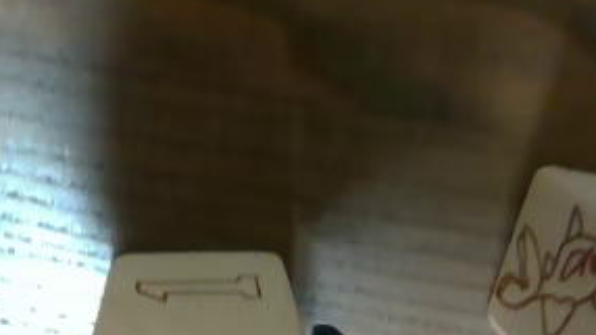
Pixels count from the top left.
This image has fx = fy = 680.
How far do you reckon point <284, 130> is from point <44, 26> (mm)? 42
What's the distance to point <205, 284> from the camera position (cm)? 10.4
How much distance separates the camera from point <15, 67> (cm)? 10.2
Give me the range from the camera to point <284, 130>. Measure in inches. 4.4
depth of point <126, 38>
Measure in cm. 10.4
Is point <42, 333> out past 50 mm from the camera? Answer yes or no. yes
